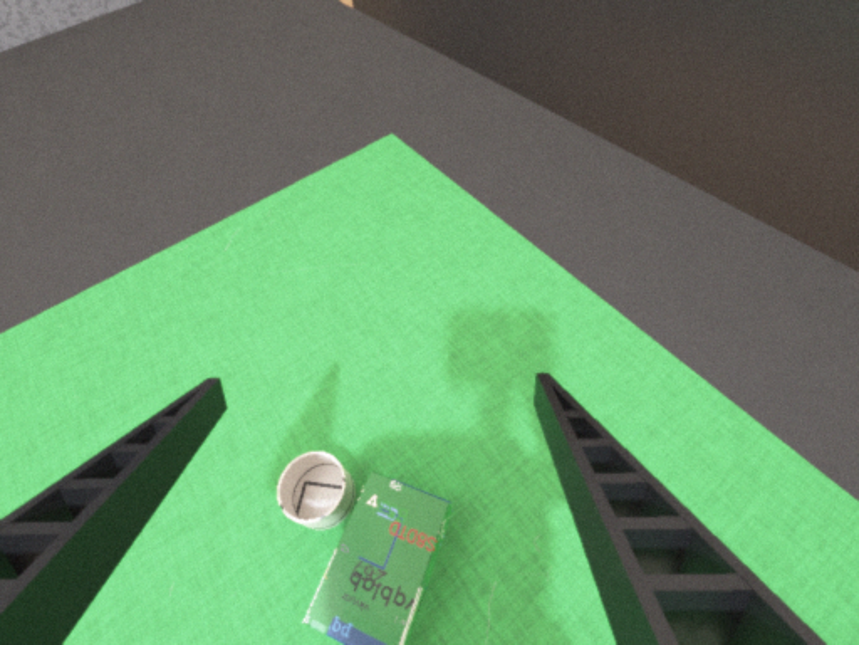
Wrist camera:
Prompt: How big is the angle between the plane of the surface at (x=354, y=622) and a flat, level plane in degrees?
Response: 0

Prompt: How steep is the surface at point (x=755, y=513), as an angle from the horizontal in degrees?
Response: 0

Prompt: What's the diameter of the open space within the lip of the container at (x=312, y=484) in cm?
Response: 3

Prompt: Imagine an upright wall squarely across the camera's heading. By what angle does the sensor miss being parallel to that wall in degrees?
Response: 57

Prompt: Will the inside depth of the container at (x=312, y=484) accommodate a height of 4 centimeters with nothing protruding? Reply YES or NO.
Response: NO

